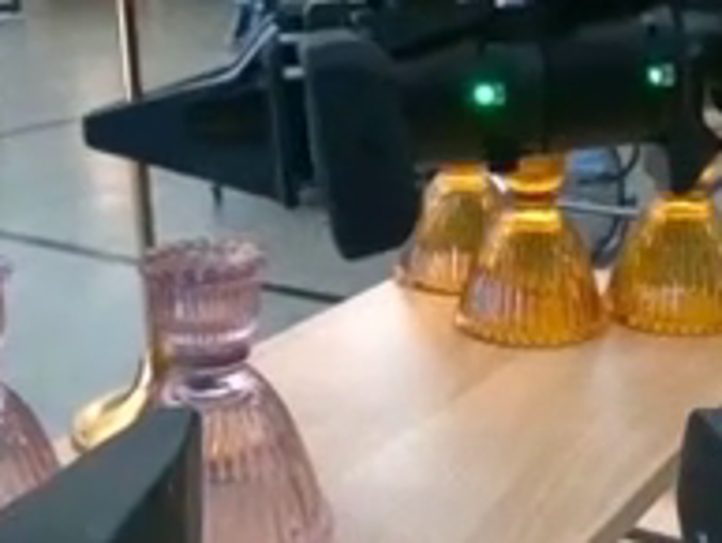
lens-to-spot at pixel 682,54 distance - 41 centimeters.
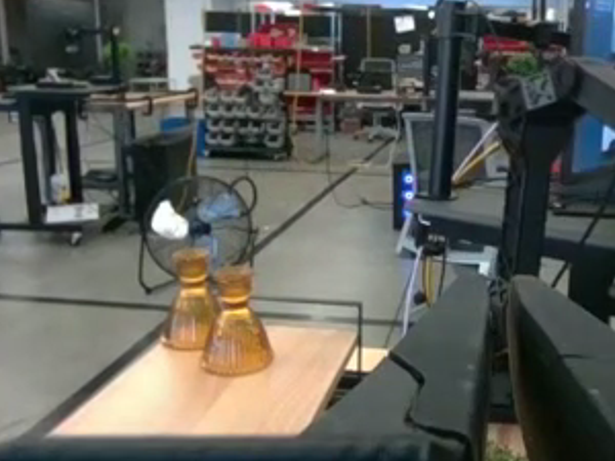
lens-to-spot at pixel 222,62 distance - 437 centimeters.
